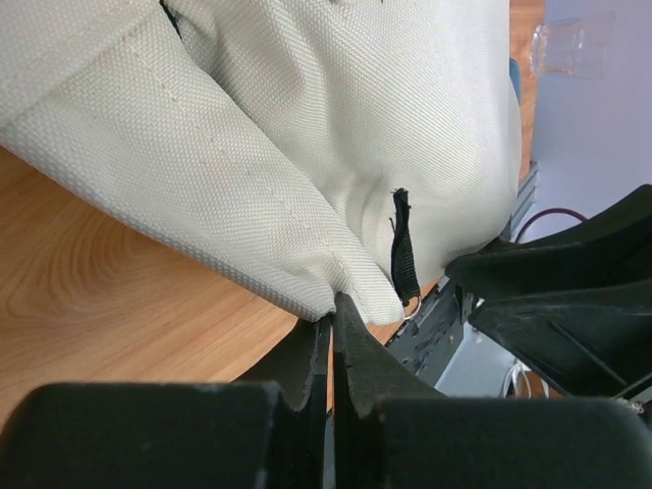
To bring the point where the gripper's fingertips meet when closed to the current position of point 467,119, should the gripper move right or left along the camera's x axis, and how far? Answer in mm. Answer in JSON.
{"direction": "right", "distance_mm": 52}

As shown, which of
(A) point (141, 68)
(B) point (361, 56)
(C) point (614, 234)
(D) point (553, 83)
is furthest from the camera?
(D) point (553, 83)

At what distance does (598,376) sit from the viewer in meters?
0.211

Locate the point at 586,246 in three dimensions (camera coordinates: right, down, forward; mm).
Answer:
(137, 1, 228)

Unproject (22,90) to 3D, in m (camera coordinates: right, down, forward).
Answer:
(-0.056, -0.028, 0.081)

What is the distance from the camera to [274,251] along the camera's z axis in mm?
129

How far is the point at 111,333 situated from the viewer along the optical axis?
0.158 metres

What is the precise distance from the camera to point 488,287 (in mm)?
240

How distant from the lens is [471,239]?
225mm

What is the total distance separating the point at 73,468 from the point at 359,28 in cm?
12.3

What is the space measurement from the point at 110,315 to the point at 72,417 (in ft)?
0.453

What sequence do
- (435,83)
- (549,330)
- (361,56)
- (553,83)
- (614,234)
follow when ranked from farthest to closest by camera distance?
(553,83) → (614,234) → (549,330) → (435,83) → (361,56)

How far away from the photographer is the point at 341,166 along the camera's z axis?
0.158 metres

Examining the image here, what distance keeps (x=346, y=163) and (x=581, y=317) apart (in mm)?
132

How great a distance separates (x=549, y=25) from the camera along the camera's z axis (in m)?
0.594

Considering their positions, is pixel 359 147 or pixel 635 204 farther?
pixel 635 204

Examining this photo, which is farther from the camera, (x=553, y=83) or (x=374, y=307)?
(x=553, y=83)

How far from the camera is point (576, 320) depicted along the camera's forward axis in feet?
0.653

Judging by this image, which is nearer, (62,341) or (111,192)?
(111,192)

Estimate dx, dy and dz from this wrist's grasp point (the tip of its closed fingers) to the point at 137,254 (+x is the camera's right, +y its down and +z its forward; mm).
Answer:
(-70, -15, 11)

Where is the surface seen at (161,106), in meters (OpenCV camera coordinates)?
(-0.038, -0.032, 0.104)

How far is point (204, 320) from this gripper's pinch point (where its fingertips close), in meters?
0.071

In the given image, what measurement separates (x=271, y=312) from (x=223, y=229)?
119 millimetres

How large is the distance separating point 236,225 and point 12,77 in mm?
58

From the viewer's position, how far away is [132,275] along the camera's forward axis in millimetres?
161

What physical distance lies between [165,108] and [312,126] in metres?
0.051

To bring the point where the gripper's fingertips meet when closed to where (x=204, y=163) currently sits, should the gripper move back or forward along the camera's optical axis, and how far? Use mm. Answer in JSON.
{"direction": "back", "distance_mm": 36}
